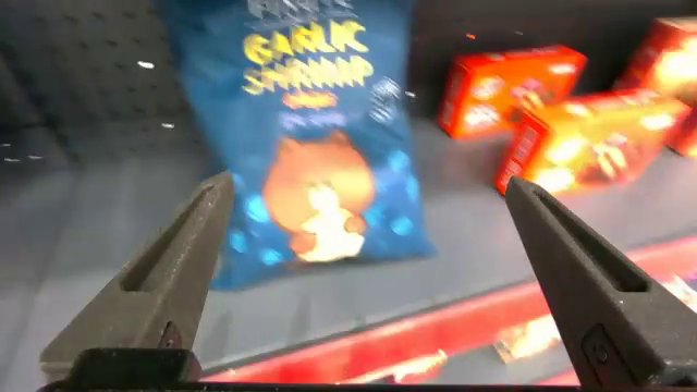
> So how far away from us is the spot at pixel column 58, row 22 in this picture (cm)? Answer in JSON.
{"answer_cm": 34}
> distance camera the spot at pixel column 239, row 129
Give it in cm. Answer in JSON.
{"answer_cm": 25}
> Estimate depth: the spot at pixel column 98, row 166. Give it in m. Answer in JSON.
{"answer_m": 0.45}
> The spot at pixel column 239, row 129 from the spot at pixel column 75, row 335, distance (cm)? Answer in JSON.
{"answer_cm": 20}
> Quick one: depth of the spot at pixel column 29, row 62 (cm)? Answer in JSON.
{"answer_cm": 36}
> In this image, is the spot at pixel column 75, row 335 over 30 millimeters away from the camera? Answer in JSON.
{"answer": true}
